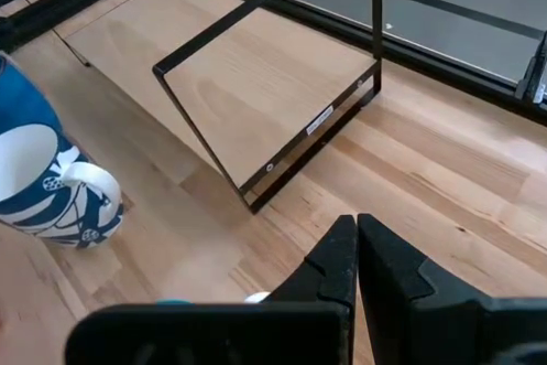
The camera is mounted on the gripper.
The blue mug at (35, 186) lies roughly 28.0 cm from the fingertips.
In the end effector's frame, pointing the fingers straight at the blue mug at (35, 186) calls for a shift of 23.0 cm to the left and 5.3 cm down.
